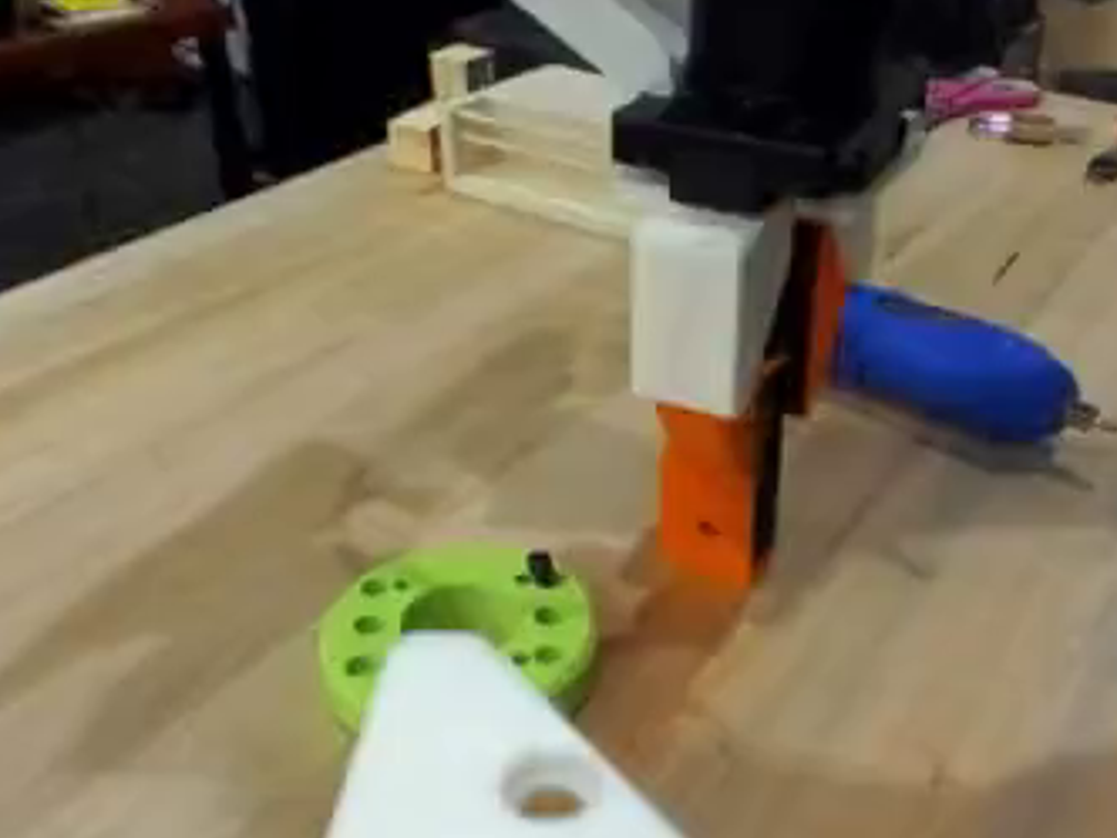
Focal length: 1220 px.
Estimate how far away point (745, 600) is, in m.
0.44
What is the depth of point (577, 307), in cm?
62.9
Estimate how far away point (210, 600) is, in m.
0.43
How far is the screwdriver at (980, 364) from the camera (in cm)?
50.8
